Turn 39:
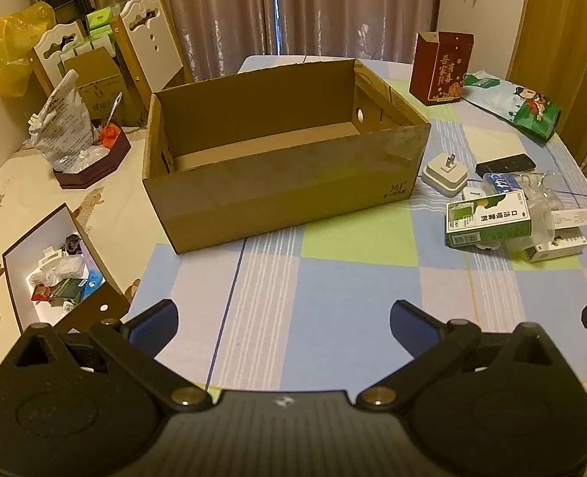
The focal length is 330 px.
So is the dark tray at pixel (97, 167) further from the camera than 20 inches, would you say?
yes
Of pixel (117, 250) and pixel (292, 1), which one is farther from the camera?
Looks like pixel (292, 1).
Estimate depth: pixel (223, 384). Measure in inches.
11.9 inches, roughly.
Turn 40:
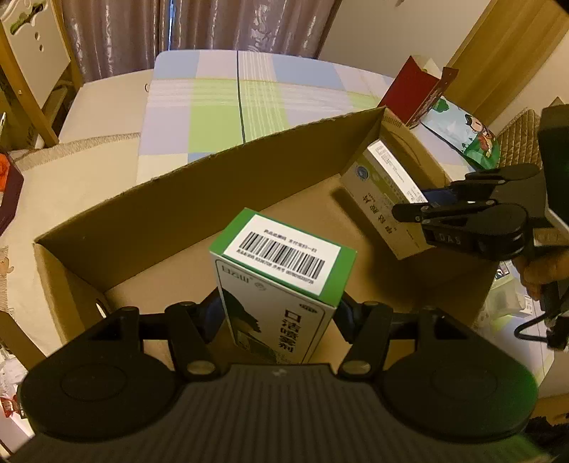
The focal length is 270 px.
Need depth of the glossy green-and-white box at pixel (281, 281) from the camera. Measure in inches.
The depth is 3.5 inches.
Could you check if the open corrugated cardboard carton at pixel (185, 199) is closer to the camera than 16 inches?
yes
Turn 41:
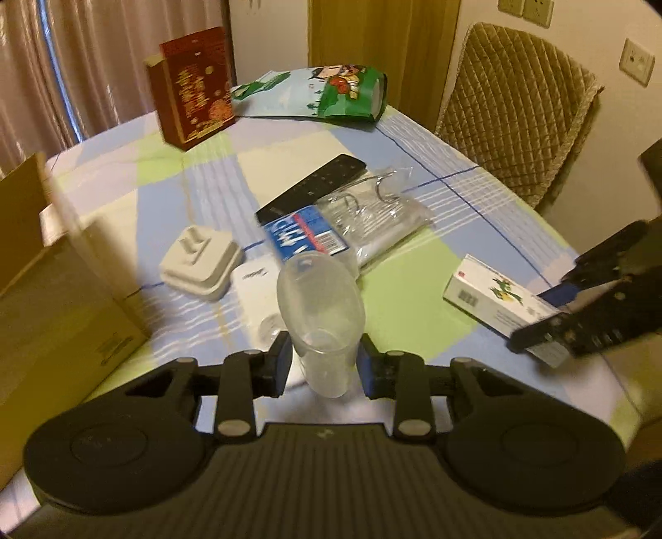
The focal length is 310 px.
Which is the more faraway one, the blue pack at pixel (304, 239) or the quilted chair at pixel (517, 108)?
The quilted chair is the farther one.
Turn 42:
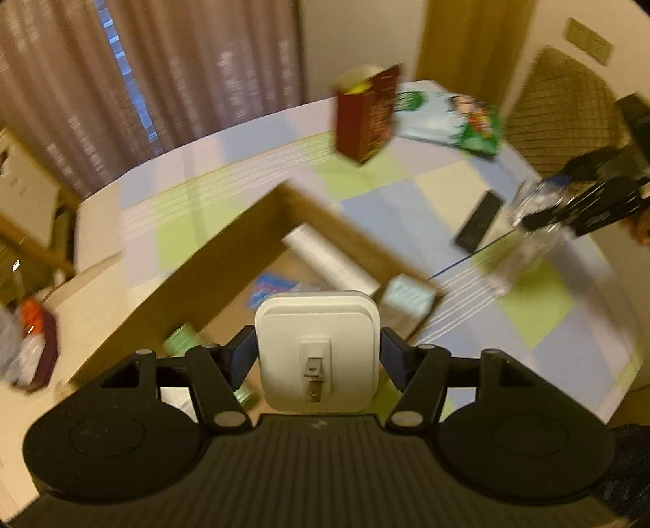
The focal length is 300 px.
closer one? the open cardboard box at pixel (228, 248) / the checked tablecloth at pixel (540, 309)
Looks like the open cardboard box.
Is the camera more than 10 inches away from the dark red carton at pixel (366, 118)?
yes
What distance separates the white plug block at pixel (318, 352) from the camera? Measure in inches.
Estimated at 5.1 inches.
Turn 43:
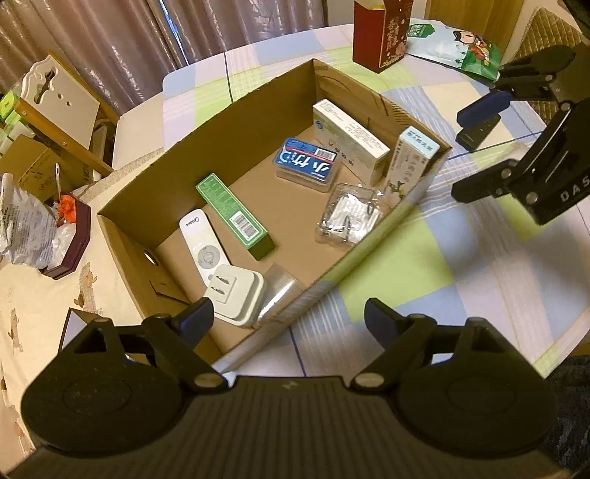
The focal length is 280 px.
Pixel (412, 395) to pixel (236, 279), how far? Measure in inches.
I get 10.1 inches.
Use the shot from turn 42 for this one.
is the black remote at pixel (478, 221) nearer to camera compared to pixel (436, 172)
yes
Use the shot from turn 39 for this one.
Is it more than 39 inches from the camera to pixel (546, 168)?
no
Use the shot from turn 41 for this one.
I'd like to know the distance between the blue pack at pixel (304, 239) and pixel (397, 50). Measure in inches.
Around 30.3 inches, point to point.
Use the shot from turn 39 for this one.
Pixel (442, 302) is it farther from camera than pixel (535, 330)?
yes
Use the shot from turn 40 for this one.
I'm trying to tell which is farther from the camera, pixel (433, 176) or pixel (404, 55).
Pixel (404, 55) is more distant.
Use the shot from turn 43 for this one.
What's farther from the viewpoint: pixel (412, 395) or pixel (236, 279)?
Pixel (236, 279) is farther.
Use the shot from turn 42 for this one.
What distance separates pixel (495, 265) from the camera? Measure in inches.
About 16.3 inches.
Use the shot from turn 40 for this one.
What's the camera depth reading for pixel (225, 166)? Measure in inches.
7.2 inches.
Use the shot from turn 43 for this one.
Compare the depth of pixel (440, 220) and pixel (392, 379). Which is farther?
Pixel (440, 220) is more distant.
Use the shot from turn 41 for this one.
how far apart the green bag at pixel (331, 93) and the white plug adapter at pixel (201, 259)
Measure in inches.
They're about 13.2 inches apart.
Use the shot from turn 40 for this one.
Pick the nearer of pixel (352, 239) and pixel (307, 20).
Pixel (352, 239) is closer to the camera.
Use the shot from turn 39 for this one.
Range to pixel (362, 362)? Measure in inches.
About 12.3 inches.
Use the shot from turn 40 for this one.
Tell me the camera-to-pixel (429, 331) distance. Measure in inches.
I'd estimate 2.7 inches.
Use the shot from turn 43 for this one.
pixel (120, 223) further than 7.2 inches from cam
yes
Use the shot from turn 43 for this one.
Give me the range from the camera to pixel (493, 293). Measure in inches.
Roughly 11.6 inches from the viewpoint.
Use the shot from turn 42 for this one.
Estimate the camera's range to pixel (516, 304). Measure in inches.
Around 14.9 inches.
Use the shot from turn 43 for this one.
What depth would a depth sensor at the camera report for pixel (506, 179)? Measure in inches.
4.8 inches.
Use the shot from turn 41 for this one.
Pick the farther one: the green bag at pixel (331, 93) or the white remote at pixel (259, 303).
The green bag lies farther out.
